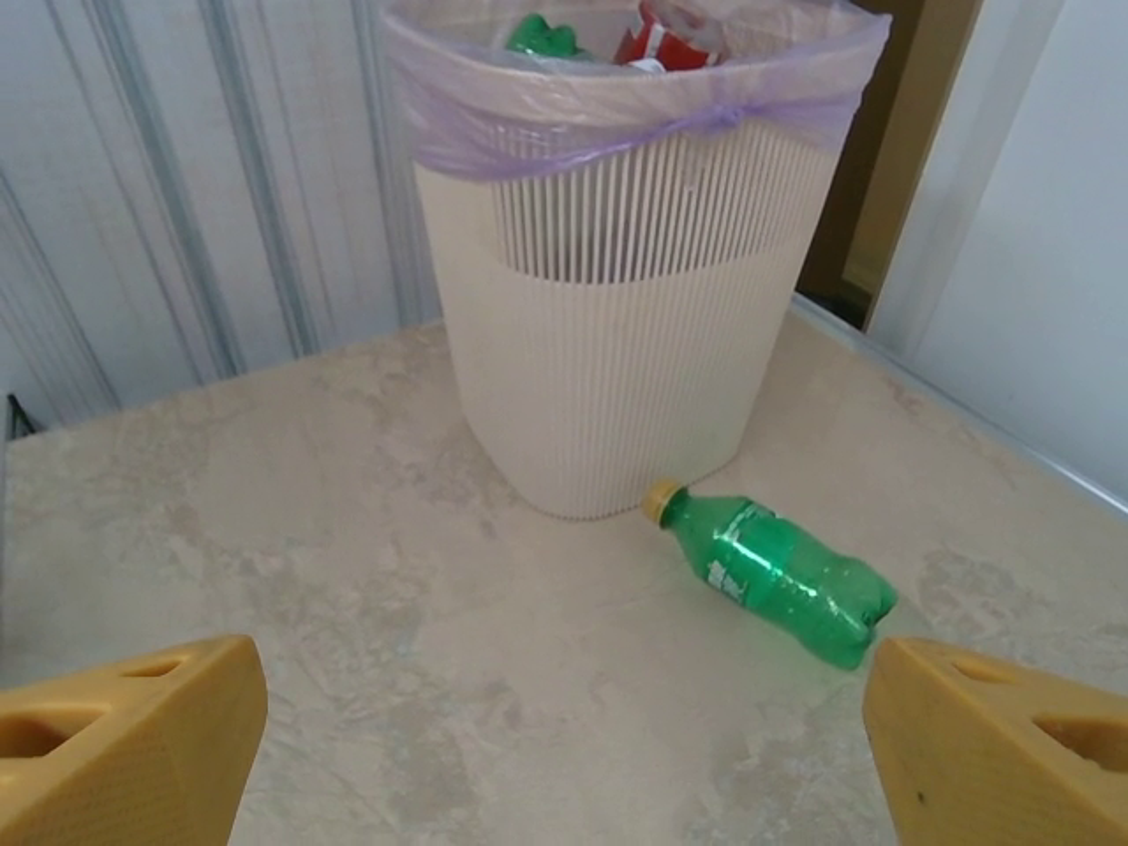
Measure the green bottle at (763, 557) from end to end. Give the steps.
Actual span ≈ 15.6 cm
Opposite edges: (655, 485), (875, 632)
Span in pixels = √((875 − 655)² + (632 − 485)²) = 265 px
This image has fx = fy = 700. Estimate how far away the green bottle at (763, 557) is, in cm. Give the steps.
Distance = focal length × actual span ÷ span in pixels = 700 × 15.6 ÷ 265 = 41.2 cm
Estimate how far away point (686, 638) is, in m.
0.429
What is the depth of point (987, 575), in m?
0.467
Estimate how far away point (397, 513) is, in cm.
50.5
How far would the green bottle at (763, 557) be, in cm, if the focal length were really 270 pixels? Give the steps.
Distance = focal length × actual span ÷ span in pixels = 270 × 15.6 ÷ 265 = 15.9 cm
